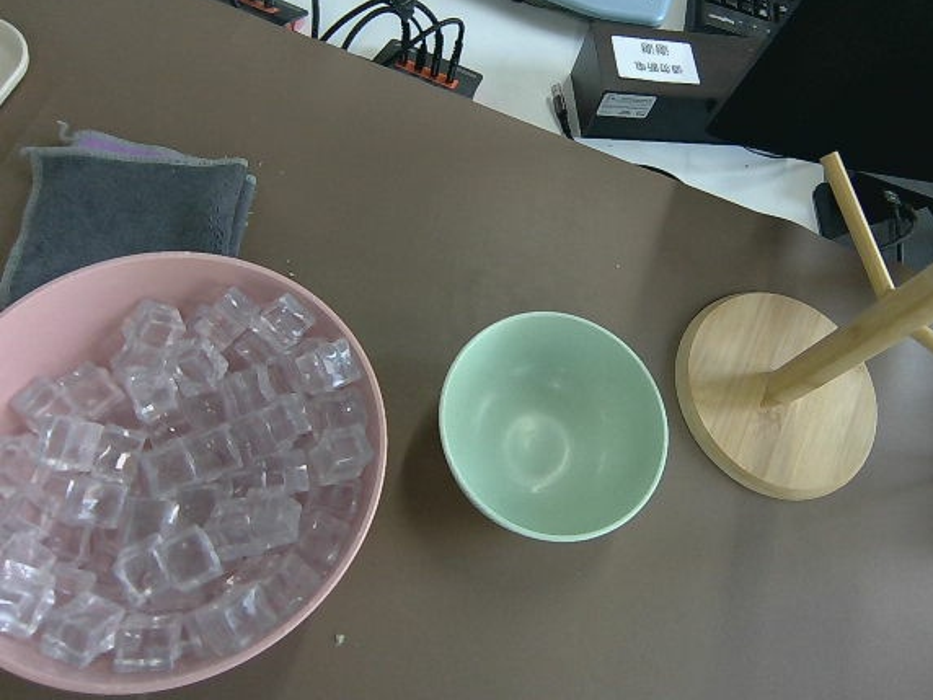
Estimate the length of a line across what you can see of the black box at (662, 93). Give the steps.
Real span ≈ 10.1 cm
Edges: (657, 140), (669, 31)
Span in pixels = sqrt((669 - 657)^2 + (140 - 31)^2) = 110 px
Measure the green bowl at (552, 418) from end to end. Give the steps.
Real span ≈ 13.3 cm
Edges: (500, 322), (606, 532)
Span in pixels = sqrt((606 - 500)^2 + (532 - 322)^2) = 235 px
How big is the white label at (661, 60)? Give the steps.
Real span ≈ 7.9 cm
Edges: (615, 56), (695, 64)
Span in pixels = sqrt((695 - 615)^2 + (64 - 56)^2) = 80 px
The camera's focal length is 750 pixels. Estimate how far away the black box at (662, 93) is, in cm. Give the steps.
Depth = focal length * real span / span in pixels = 750 * 10.1 / 110 = 68.9 cm
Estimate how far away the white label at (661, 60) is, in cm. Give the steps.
Depth = focal length * real span / span in pixels = 750 * 7.9 / 80 = 74.1 cm
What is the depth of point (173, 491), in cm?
37.9
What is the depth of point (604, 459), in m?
0.46
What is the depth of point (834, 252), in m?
0.60
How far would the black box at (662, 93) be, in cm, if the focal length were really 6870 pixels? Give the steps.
Depth = focal length * real span / span in pixels = 6870 * 10.1 / 110 = 630.8 cm
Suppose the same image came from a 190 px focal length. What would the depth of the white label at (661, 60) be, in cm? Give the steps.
Depth = focal length * real span / span in pixels = 190 * 7.9 / 80 = 18.8 cm
